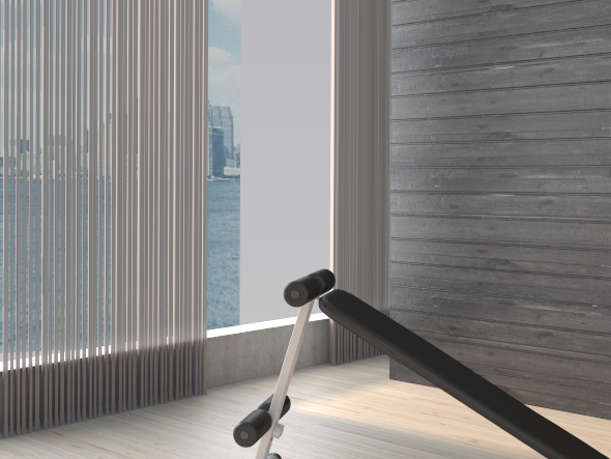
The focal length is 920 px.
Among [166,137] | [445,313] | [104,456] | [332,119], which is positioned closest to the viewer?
[104,456]

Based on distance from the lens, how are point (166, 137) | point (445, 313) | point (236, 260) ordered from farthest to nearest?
point (236, 260) > point (445, 313) > point (166, 137)

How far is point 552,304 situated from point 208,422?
5.45 feet

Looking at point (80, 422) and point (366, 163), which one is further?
point (366, 163)

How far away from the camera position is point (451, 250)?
4647mm

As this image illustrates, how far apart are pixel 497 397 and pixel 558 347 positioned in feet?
4.50

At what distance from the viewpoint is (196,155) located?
4.54 meters

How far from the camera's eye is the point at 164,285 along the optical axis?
4.47 meters

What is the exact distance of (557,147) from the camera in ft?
13.8

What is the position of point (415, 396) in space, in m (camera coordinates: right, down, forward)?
(0.55, 0.82, 4.56)

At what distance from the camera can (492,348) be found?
14.7 feet

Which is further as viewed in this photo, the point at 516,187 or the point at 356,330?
the point at 516,187

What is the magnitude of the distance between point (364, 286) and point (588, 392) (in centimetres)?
169

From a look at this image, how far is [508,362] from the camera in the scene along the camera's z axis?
4432 millimetres

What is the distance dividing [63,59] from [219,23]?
30747 mm

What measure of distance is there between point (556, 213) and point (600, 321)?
0.53 m

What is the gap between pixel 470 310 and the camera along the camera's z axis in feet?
15.0

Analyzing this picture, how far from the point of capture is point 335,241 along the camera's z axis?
208 inches

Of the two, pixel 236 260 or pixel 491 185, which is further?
pixel 236 260

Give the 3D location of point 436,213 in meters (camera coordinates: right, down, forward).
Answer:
(0.68, -0.08, 4.70)

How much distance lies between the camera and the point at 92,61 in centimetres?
409

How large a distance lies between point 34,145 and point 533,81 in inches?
1183

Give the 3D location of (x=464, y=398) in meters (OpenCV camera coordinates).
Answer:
(0.49, 0.52, 2.83)
